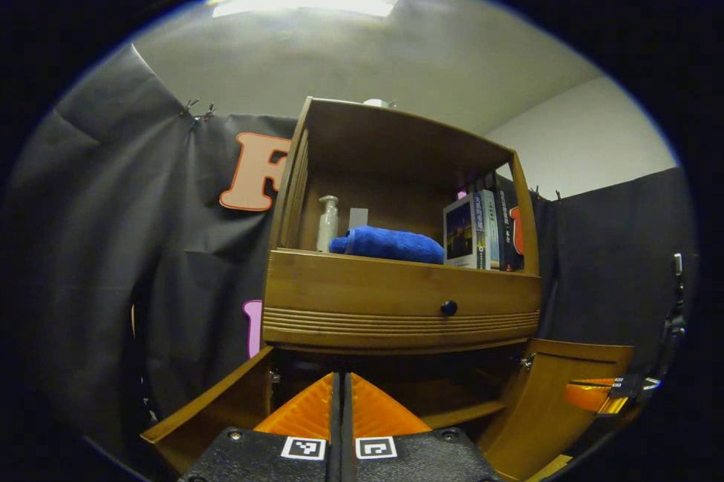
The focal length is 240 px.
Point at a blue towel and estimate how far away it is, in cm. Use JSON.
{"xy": [369, 241], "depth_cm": 35.0}
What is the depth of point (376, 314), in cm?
31.8
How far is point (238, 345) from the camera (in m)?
0.59
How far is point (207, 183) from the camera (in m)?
0.60
